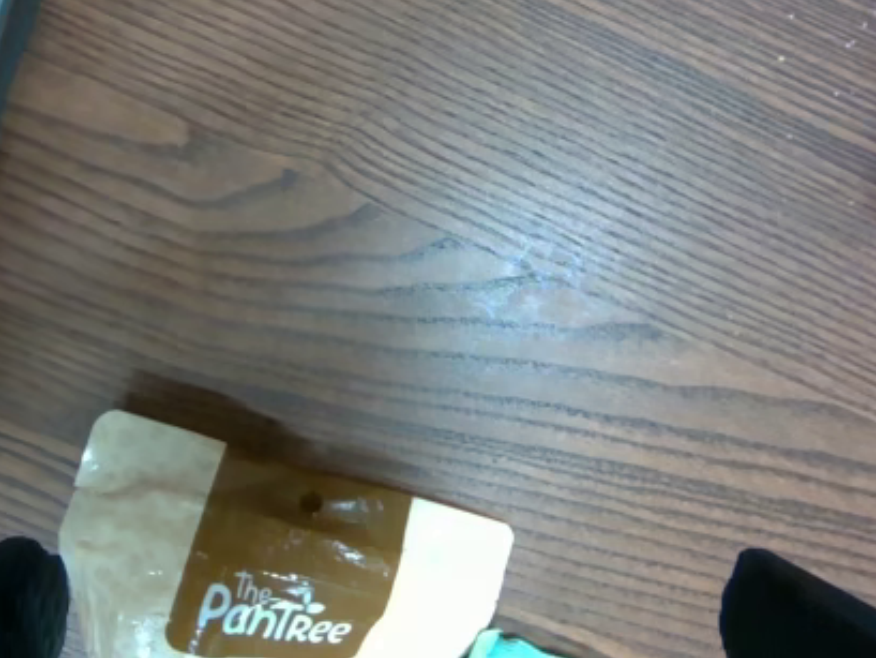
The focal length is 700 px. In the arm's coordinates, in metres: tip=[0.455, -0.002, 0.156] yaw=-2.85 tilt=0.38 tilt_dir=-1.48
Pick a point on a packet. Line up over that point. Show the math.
Packet: pixel (285, 588)
Where the gripper would land: (347, 390)
Gap right in the image ≈ -0.020 m
Gap up in the image ≈ -0.061 m
Image right, in the arm's axes = (cos(yaw), sin(yaw)) = (cos(-2.85), sin(-2.85)) = (-0.958, -0.287)
Image up, in the arm's axes = (-sin(yaw), cos(yaw)) = (0.287, -0.958)
Move = gap right × image right + gap up × image up = -0.020 × (-0.958, -0.287) + (-0.061) × (0.287, -0.958) = (0.002, 0.064) m
Goal = tip + move = (0.455, -0.002) + (0.002, 0.064) = (0.457, 0.062) m
Distance to move = √(0.002² + 0.064²) = 0.064 m
Lined up already (within 0.02 m)? 0.064 ≥ 0.02, so no
